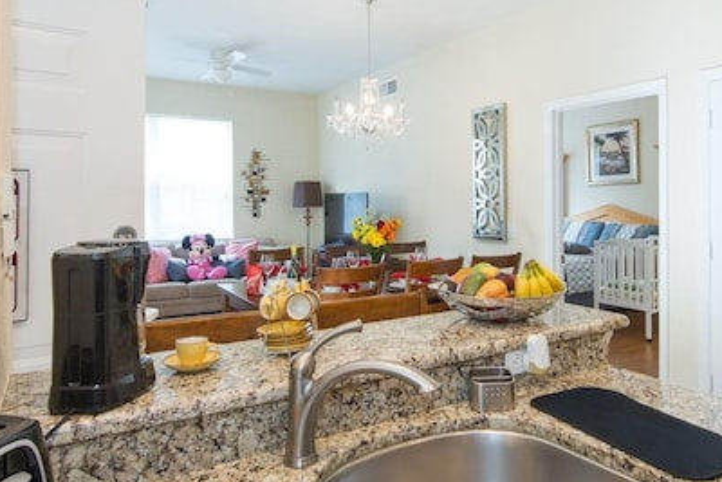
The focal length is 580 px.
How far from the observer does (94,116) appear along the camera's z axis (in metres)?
2.23

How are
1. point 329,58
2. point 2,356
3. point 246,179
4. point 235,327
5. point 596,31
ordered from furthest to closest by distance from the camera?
point 246,179 > point 329,58 > point 596,31 > point 235,327 > point 2,356

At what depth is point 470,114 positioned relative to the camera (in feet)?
16.1

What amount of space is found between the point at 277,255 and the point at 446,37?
2348 mm

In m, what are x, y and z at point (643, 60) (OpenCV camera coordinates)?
(1.69, -1.08, 3.36)

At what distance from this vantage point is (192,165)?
7.38 m

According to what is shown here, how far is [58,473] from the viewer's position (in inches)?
37.1

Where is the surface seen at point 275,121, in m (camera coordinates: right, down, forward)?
(-1.05, -1.49, 7.73)

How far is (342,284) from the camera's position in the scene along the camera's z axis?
3.41 meters

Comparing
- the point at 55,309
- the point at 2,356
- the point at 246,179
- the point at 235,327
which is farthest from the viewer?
the point at 246,179

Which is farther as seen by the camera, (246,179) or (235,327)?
(246,179)

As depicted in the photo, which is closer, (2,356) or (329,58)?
(2,356)

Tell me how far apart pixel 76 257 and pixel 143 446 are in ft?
1.08

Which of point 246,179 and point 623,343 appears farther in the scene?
point 246,179

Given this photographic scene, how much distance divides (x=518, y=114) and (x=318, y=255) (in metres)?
2.18

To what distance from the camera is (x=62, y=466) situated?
3.10 feet

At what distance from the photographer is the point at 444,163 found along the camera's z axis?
526 centimetres

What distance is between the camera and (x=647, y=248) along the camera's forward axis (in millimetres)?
5150

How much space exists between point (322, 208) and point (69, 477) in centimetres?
701

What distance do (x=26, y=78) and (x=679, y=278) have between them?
3.17 m

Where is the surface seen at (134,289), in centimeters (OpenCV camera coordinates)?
(-39, 9, 106)

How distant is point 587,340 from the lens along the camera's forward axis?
1494 mm

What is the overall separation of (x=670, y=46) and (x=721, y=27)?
304mm
